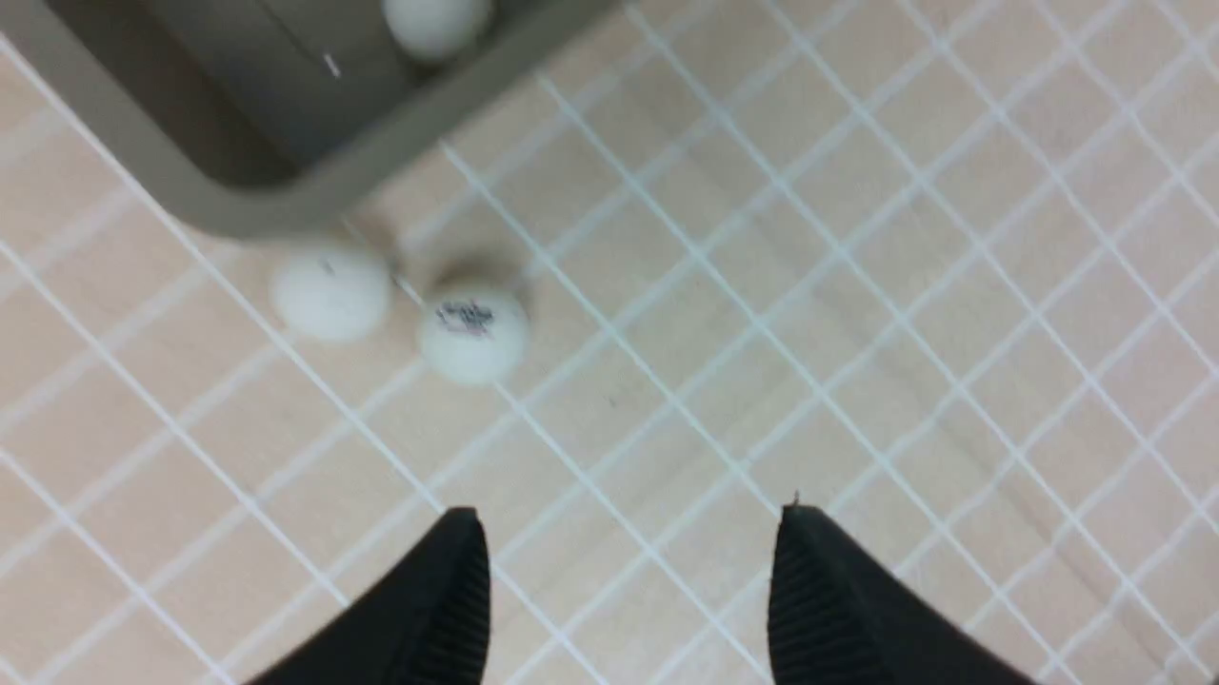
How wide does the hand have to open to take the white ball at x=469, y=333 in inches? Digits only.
1.5
